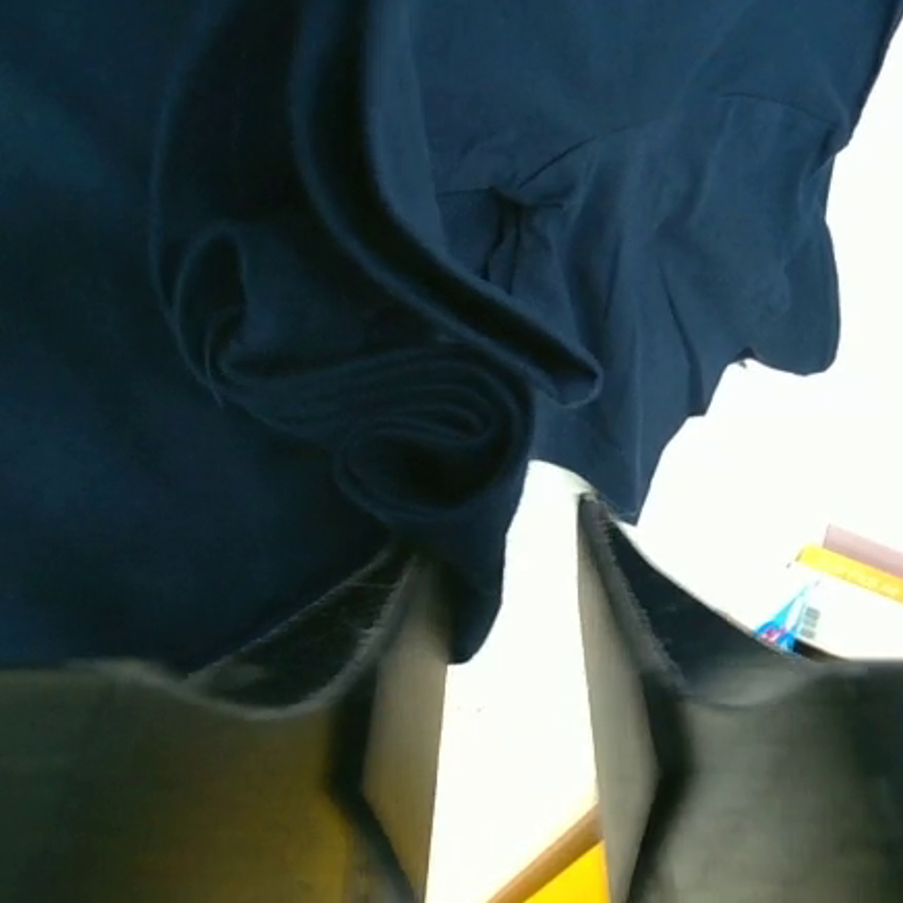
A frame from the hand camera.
How far must I push the gripper forward so the fingertips line up with the navy cloth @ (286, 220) in centimetres?

2.7 cm

Estimate the left/right move needed to align the gripper with the navy cloth. In centimetres, please.

3.6 cm left

